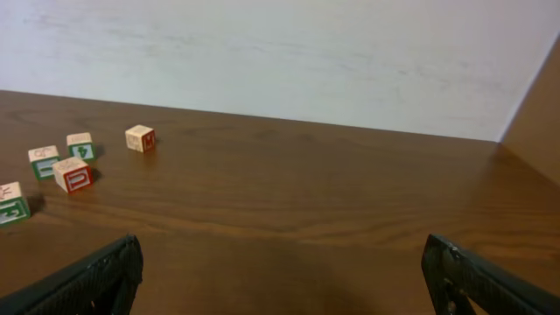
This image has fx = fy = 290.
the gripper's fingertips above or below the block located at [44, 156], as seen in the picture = below
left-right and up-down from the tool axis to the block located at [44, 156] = 30 centimetres to the left; 8 centimetres down
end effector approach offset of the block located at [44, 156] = 25 centimetres
